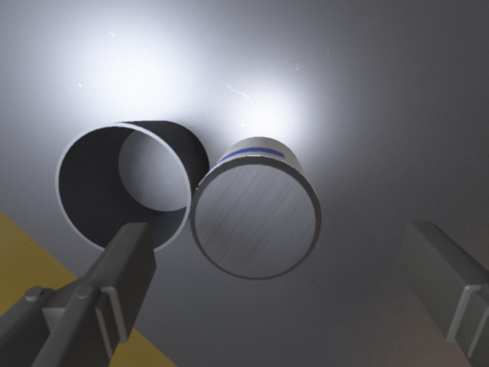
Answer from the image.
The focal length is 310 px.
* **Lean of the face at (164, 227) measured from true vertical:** 2°
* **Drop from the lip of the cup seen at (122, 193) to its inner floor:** 7.9 centimetres
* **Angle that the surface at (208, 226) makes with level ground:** 0°
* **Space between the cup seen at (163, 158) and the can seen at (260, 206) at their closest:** 0.4 centimetres
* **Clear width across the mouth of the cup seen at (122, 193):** 8.5 centimetres
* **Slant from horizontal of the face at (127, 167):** 0°
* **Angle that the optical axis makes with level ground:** 75°
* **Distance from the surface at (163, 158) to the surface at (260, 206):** 13.8 centimetres
